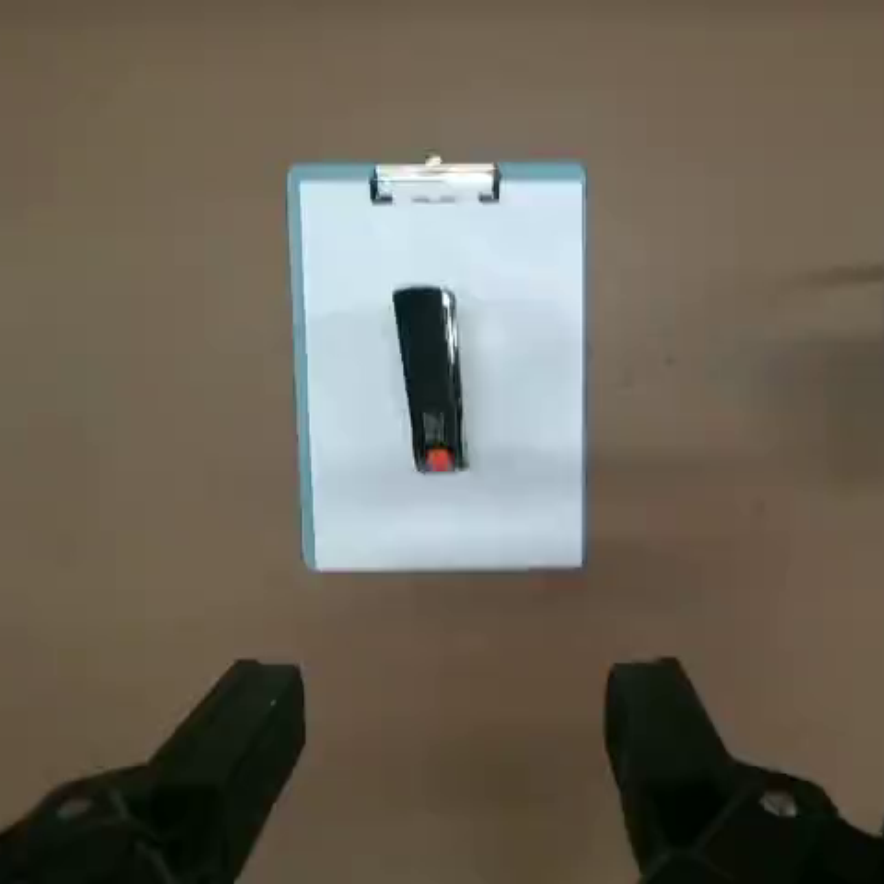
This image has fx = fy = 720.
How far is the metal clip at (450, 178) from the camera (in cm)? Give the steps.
Real size ≈ 9.4 cm
Opposite edges: (370, 180), (497, 178)
Size in the image = √((497 − 370)² + (180 − 178)²) = 127 px
Distance from the camera = focal length × real size / size in the image = 720 × 9.4 / 127 = 53.3 cm
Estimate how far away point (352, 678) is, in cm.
57.5
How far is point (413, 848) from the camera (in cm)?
59.5
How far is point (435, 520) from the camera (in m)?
0.559
